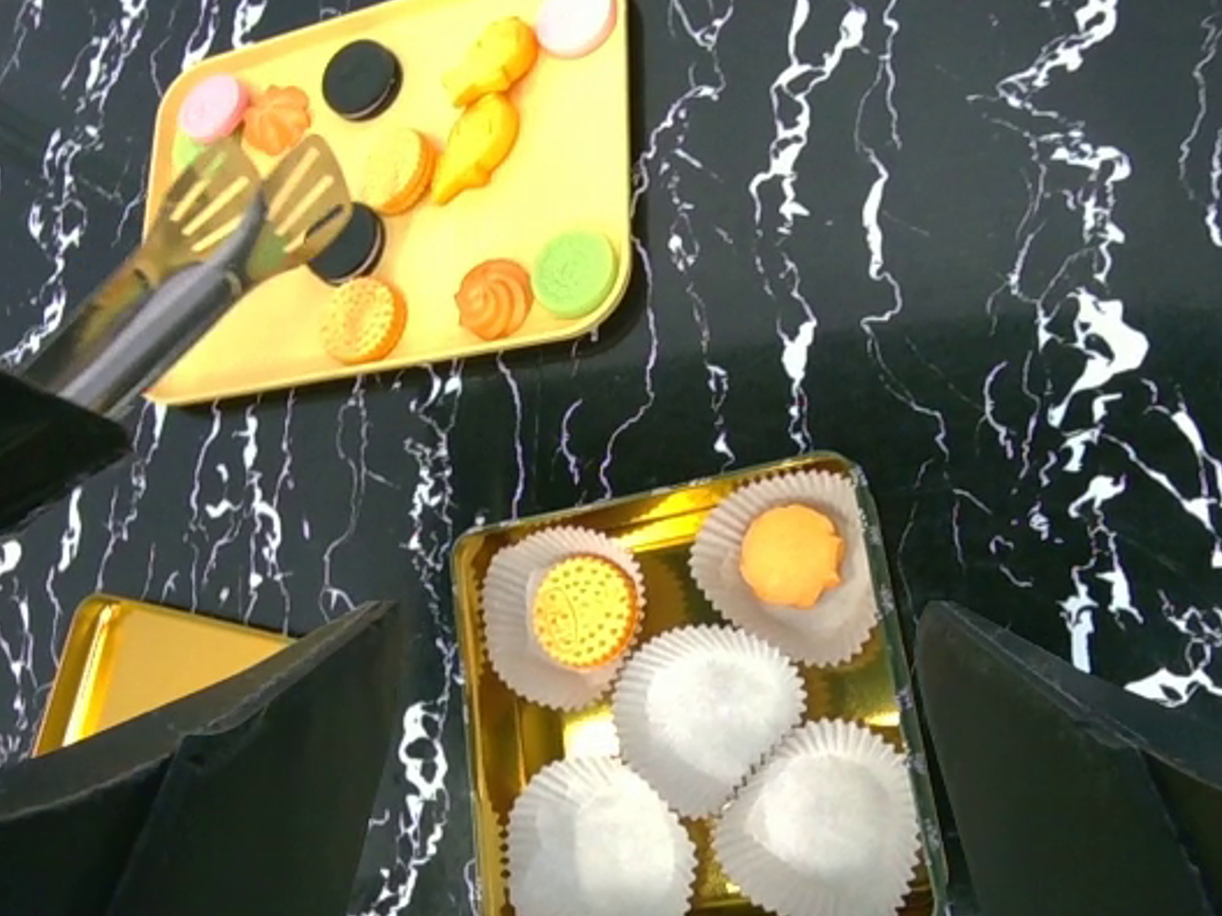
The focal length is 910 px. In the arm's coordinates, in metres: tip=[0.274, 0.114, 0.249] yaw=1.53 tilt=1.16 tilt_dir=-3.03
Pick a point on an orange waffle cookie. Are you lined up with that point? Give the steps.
Orange waffle cookie: at (583, 615)
Spot straight below the gripper: (855, 696)
Offset right in the image ≈ -0.113 m
Offset up in the image ≈ 0.037 m
Image right, in the arm's axes = (cos(yaw), sin(yaw)) = (cos(1.53), sin(1.53)) = (0.041, 0.999)
Image up, in the arm's axes = (-sin(yaw), cos(yaw)) = (-0.999, 0.041)
Move = offset right × image right + offset up × image up = -0.113 × (0.041, 0.999) + 0.037 × (-0.999, 0.041) = (-0.042, -0.111) m
New position = tip + move = (0.274, 0.114) + (-0.042, -0.111) = (0.232, 0.003) m
Length of the move = √((-0.042)² + (-0.111)²) = 0.119 m
Lined up (within 0.02 m)? 0.119 ≥ 0.02, so no
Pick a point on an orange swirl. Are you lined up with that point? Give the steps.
Orange swirl: at (497, 295)
Spot straight below the gripper: (855, 696)
Offset right in the image ≈ -0.159 m
Offset up in the image ≈ 0.195 m
Image right, in the arm's axes = (cos(yaw), sin(yaw)) = (cos(1.53), sin(1.53)) = (0.041, 0.999)
Image up, in the arm's axes = (-sin(yaw), cos(yaw)) = (-0.999, 0.041)
Move = offset right × image right + offset up × image up = -0.159 × (0.041, 0.999) + 0.195 × (-0.999, 0.041) = (-0.201, -0.151) m
New position = tip + move = (0.274, 0.114) + (-0.201, -0.151) = (0.073, -0.037) m
Length of the move = √((-0.201)² + (-0.151)²) = 0.251 m
Lined up (within 0.02 m)? 0.251 ≥ 0.02, so no
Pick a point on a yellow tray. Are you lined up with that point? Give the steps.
Yellow tray: at (562, 179)
Spot straight below the gripper: (855, 696)
Offset right in the image ≈ -0.131 m
Offset up in the image ≈ 0.259 m
Image right, in the arm's axes = (cos(yaw), sin(yaw)) = (cos(1.53), sin(1.53)) = (0.041, 0.999)
Image up, in the arm's axes = (-sin(yaw), cos(yaw)) = (-0.999, 0.041)
Move = offset right × image right + offset up × image up = -0.131 × (0.041, 0.999) + 0.259 × (-0.999, 0.041) = (-0.264, -0.120) m
New position = tip + move = (0.274, 0.114) + (-0.264, -0.120) = (0.010, -0.006) m
Length of the move = √((-0.264)² + (-0.120)²) = 0.290 m
Lined up (within 0.02 m)? 0.290 ≥ 0.02, so no
